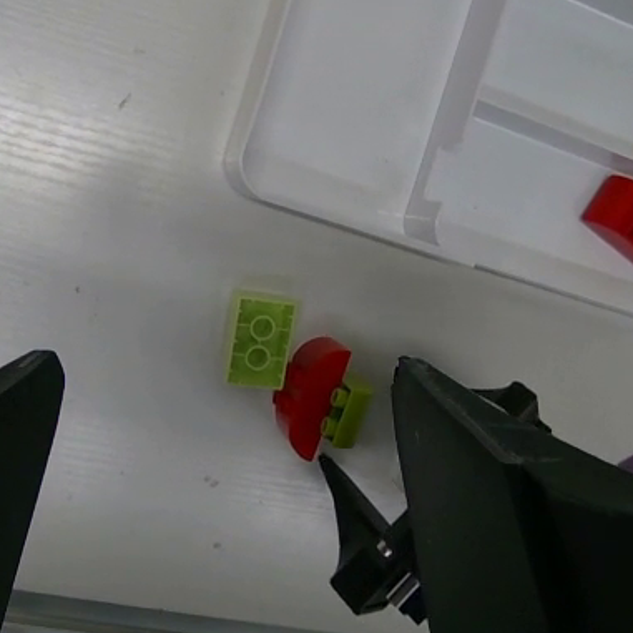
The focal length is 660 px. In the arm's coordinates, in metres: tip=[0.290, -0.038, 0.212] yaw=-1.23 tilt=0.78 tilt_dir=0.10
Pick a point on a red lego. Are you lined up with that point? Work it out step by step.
Red lego: pixel (628, 213)
Going straight down, the gripper lands at: (152, 278)
Offset right in the image ≈ 0.266 m
Offset up in the image ≈ 0.035 m
Image right, in the arm's axes = (cos(yaw), sin(yaw)) = (cos(-1.23), sin(-1.23)) = (0.334, -0.942)
Image up, in the arm's axes = (-sin(yaw), cos(yaw)) = (0.942, 0.334)
Move = offset right × image right + offset up × image up = 0.266 × (0.334, -0.942) + 0.035 × (0.942, 0.334) = (0.122, -0.239) m
New position = tip + move = (0.290, -0.038) + (0.122, -0.239) = (0.412, -0.277) m
Length of the move = √(0.122² + (-0.239)²) = 0.268 m
Lined up (within 0.02 m)? 0.268 ≥ 0.02, so no
